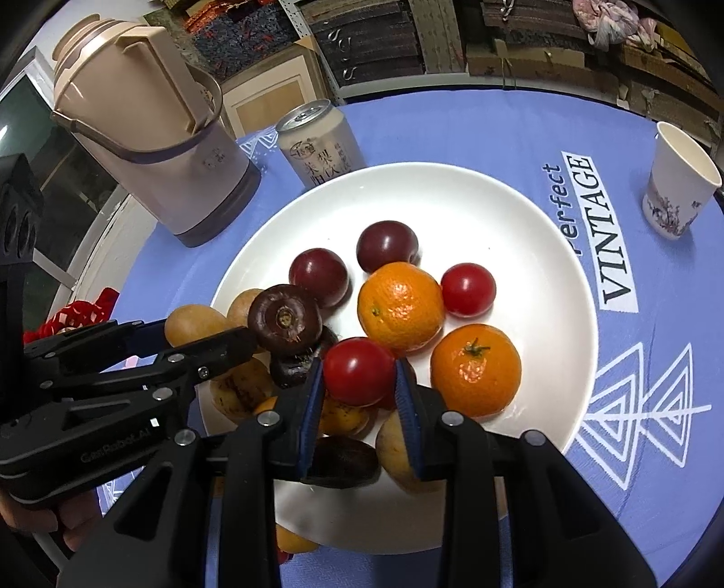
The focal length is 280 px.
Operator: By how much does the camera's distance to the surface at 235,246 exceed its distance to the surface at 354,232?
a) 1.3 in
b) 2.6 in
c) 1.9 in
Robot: b
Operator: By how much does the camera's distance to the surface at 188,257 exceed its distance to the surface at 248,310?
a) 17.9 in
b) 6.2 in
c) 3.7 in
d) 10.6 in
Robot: b
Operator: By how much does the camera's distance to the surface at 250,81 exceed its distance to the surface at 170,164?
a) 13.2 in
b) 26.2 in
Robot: b
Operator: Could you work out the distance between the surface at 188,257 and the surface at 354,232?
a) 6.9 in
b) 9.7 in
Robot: b
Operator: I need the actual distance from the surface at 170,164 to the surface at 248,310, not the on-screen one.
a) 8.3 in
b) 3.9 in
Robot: a
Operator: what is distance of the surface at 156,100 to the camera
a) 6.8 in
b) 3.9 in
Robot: a
